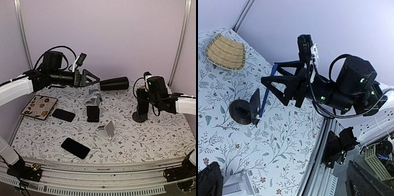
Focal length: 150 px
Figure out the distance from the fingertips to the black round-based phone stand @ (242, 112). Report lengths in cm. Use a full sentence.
The gap between the jaw tips and the black round-based phone stand @ (242, 112) is about 40.1 cm.

